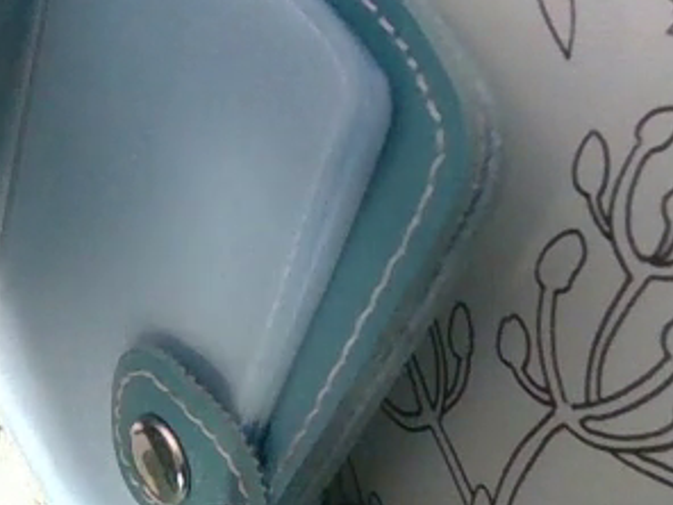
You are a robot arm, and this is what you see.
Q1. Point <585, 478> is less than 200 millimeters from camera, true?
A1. yep

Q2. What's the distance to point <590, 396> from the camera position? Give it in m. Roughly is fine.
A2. 0.07 meters

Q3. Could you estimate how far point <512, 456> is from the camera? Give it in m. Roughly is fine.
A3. 0.08 meters

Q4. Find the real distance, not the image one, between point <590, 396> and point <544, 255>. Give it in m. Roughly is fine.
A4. 0.01 meters

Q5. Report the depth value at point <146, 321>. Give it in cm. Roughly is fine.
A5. 11 centimeters

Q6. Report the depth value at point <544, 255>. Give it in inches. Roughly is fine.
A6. 3 inches

